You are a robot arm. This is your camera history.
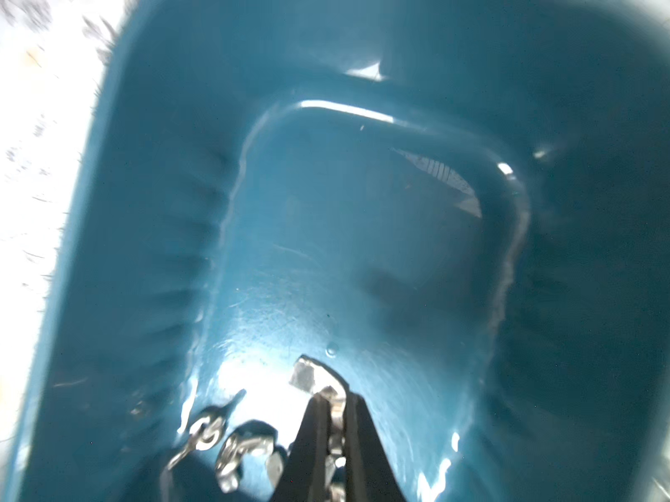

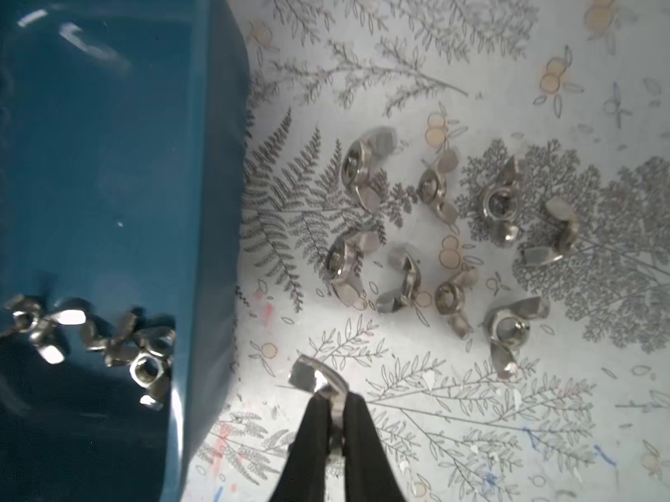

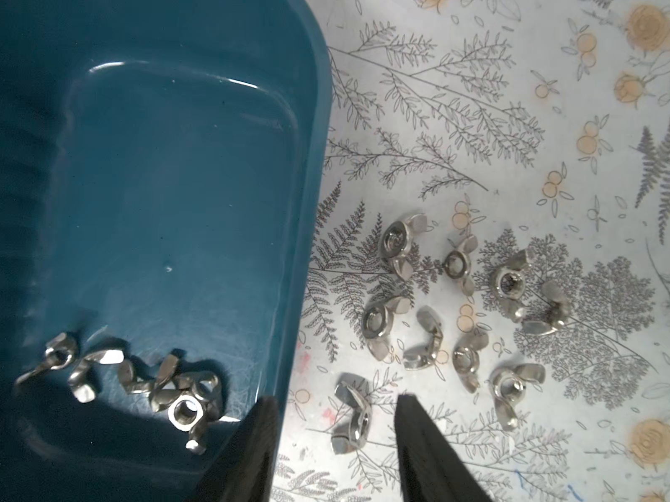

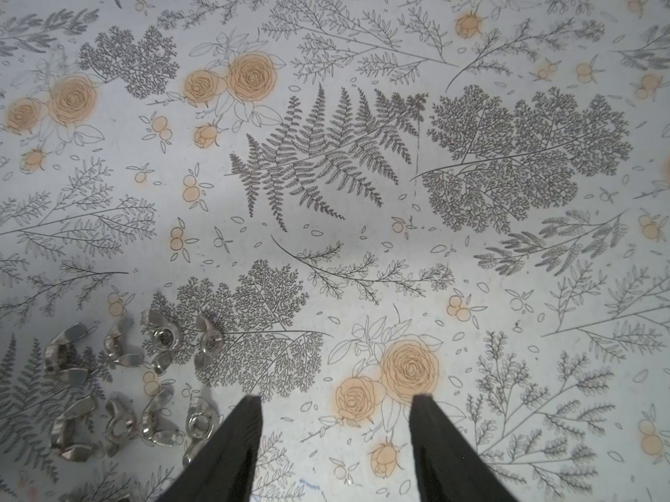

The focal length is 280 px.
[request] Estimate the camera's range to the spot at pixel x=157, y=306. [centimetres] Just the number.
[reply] 20.3
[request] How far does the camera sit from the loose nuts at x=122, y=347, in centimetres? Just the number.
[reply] 19.9
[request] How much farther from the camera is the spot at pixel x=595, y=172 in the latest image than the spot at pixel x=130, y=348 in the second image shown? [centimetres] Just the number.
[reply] 4.7
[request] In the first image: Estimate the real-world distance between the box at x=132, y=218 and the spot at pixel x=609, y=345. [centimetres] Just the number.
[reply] 15.2
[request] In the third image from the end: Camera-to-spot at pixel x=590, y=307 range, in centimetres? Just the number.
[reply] 14.2
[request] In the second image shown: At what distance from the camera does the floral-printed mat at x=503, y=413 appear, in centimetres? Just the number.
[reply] 14.7
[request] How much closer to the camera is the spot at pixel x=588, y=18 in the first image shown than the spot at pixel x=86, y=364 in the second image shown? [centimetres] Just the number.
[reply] 8.9
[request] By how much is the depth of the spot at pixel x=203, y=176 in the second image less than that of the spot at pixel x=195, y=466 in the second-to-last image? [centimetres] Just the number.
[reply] 7.5
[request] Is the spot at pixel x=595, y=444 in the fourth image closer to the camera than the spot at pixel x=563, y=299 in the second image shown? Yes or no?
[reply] No
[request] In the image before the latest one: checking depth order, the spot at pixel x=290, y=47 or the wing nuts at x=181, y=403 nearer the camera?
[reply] spot at pixel x=290, y=47
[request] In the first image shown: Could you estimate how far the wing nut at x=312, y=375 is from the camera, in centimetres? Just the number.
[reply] 10.7
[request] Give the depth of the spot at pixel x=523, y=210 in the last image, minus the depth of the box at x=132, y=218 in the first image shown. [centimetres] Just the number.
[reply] 10.4
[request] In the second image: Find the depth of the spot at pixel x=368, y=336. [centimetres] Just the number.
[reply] 15.1
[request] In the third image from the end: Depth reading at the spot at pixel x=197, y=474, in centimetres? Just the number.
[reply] 16.1
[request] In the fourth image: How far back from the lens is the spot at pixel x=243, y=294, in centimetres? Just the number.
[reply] 20.1
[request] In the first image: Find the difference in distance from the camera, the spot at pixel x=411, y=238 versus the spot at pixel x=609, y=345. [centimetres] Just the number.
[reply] 5.1
